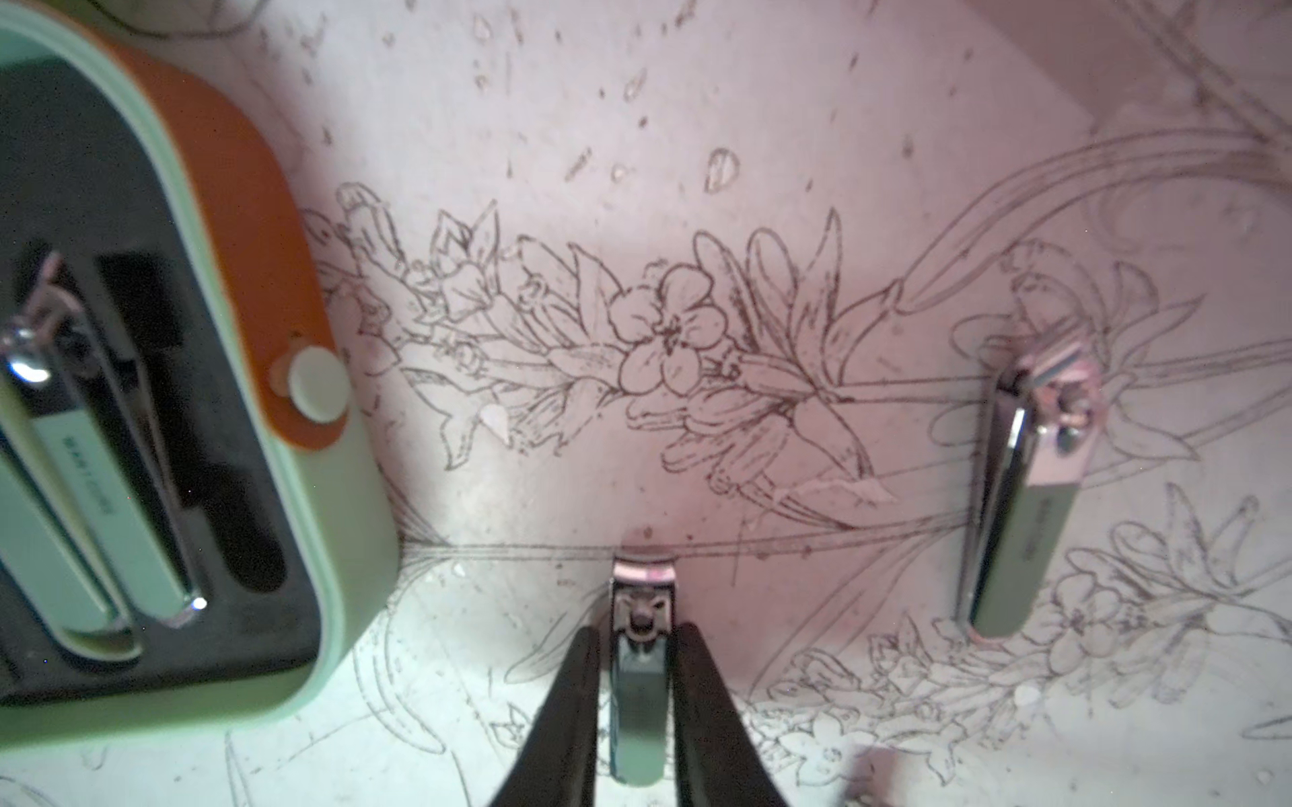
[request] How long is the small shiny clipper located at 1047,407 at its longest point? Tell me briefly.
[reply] It comes to about 58 millimeters.
